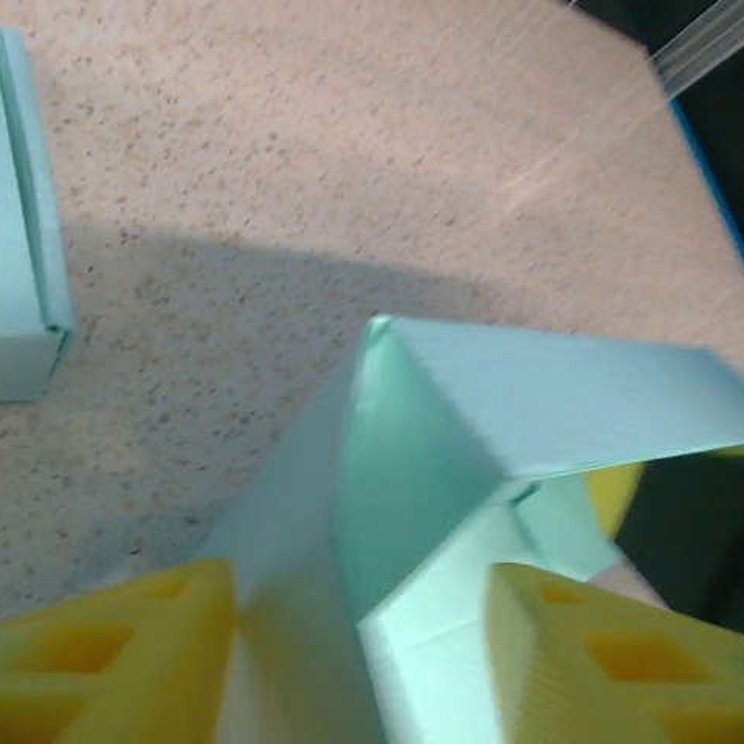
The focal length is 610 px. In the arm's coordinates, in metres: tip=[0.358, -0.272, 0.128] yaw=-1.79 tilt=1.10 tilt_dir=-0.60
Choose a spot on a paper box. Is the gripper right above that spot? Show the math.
Paper box: at (478, 448)
Going straight down, the gripper lands at: (361, 592)
Error right in the image ≈ 0.007 m
Error up in the image ≈ 0.019 m
Image right, in the arm's axes = (cos(yaw), sin(yaw)) = (cos(-1.79), sin(-1.79)) = (-0.217, -0.976)
Image up, in the arm's axes = (-sin(yaw), cos(yaw)) = (0.976, -0.217)
Move = error right × image right + error up × image up = 0.007 × (-0.217, -0.976) + 0.019 × (0.976, -0.217) = (0.017, -0.011) m
Target = tip + move = (0.358, -0.272) + (0.017, -0.011) = (0.375, -0.283) m
Length of the move = √(0.017² + (-0.011)²) = 0.02025 m
Lined up (within 0.02 m)? 0.02025 ≥ 0.02, so no
